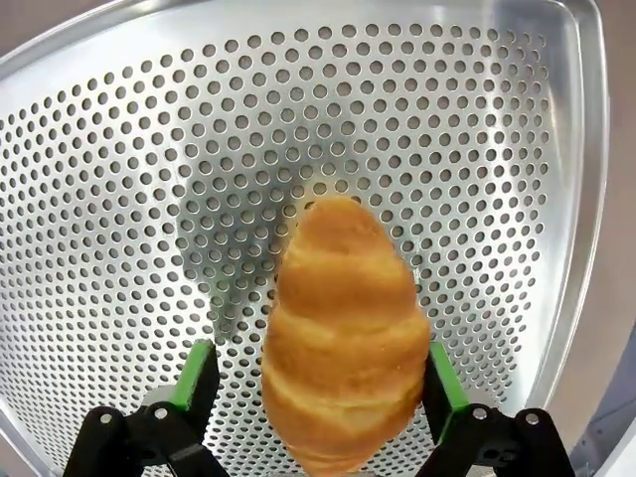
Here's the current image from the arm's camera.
the bread at [343, 328] camera distance:
111 mm
the point at [416, 70] or the point at [590, 414] farther away:
the point at [590, 414]
nearer of the point at [554, 252] and the point at [608, 146]:
the point at [608, 146]
farthest of the point at [411, 341] and the point at [49, 396]:
the point at [49, 396]
the point at [609, 199] range from camera:
140 mm
measured distance the point at [411, 341] to the bread at [343, 328]:
25 mm
